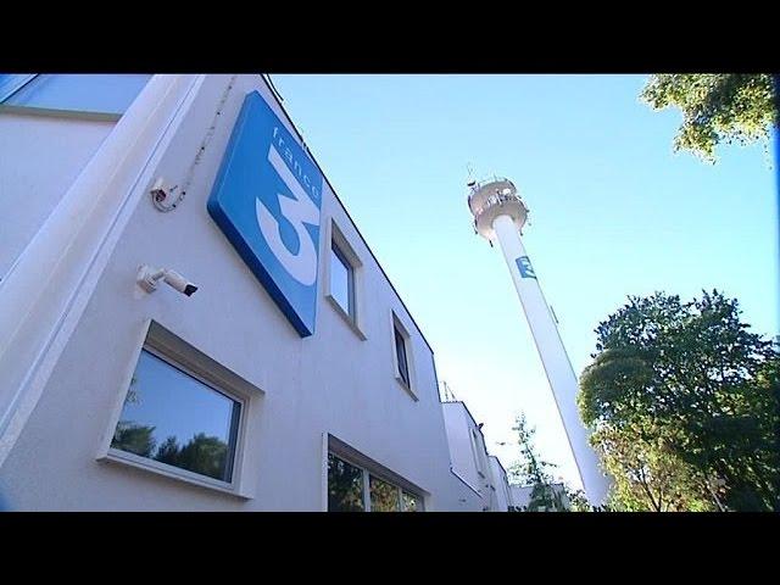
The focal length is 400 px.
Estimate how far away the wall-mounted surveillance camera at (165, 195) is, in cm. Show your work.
Opposite edges: (151, 187), (180, 204)
Physical span ≈ 20.9 cm
Apparent span = sqrt((180 - 151)^2 + (204 - 187)^2) = 34 px
Distance = focal length * physical span / apparent span = 400 * 20.9 / 34 = 245.9 cm
